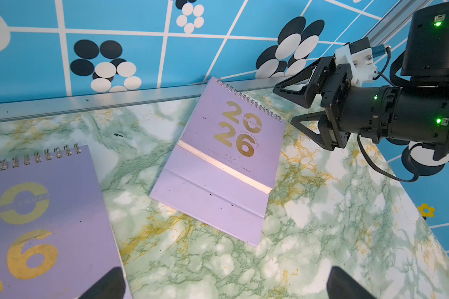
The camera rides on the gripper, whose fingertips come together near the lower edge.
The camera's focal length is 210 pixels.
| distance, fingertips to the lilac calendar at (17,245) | 0.188 m. |
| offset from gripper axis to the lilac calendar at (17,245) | Left: 0.171 m and down: 0.049 m. |
